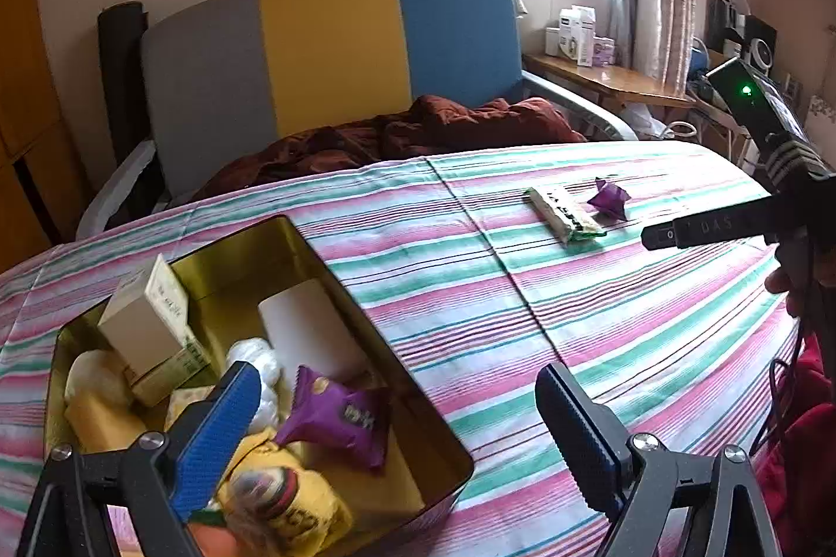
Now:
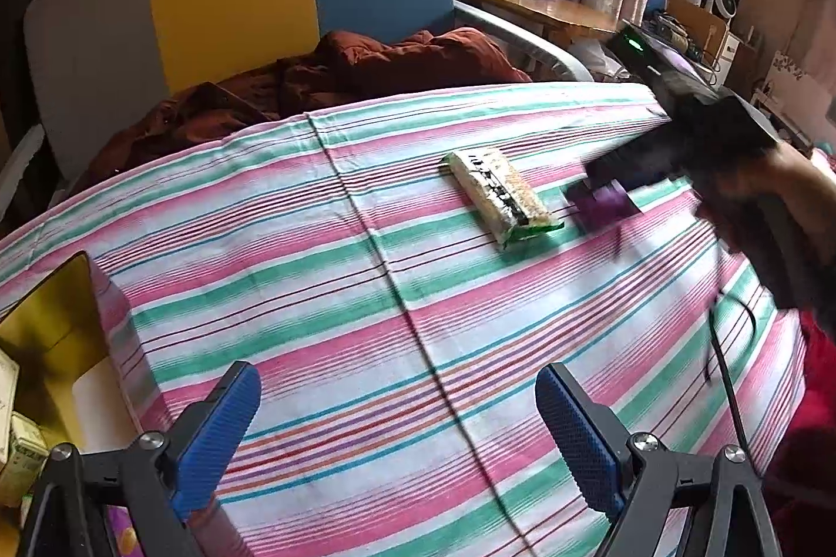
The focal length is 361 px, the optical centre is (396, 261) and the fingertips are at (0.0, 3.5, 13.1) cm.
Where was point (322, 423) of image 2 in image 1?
[459, 328]
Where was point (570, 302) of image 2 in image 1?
[611, 278]
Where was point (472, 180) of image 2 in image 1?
[545, 204]
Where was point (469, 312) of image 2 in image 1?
[546, 278]
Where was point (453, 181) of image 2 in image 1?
[532, 206]
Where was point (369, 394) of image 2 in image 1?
[489, 313]
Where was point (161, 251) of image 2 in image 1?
[327, 232]
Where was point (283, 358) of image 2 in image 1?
[431, 293]
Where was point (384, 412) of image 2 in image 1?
[498, 323]
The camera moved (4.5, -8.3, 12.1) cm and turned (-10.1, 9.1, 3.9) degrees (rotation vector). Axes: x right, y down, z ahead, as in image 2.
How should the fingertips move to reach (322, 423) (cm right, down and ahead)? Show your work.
Same point in image 1: (459, 328)
Lens distortion: too large to triangulate
Depth by eye ~ 17.0 cm
Right of the camera ~ -3.8 cm
Down from the camera ~ 8.4 cm
From the fingertips = (right, down, depth) - fingertips = (-3.8, 8.4, 17.0) - (0.0, 3.5, 13.1) = (-3.8, 4.9, 3.9) cm
Between the fingers? no
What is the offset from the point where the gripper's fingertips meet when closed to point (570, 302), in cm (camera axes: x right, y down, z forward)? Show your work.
Same point in image 1: (611, 278)
Lens distortion: noticeable, but triangulation still works here
Corrected for the turn = (611, 278) rotated by (10.1, -9.1, -3.9) degrees = (540, 203)
Disparity in y = 203 - 302 = -99 px
Pixels from centre = 203 - 261 = -58 px
Depth = (focal length * move down - pixels from centre * move ahead) / disparity = (361 * (-8.3) - (-58) * 12.1) / (-99) = (-2996.3 - (-701.8)) / (-99) = -2294.5 / (-99) = 23.2 cm
Right of the camera ~ 12.3 cm
Down from the camera ~ 2.9 cm
From the fingertips = (right, down, depth) - fingertips = (12.3, 2.9, 23.2) - (0.0, 3.5, 13.1) = (12.3, -0.6, 10.1) cm
Between the fingers? no
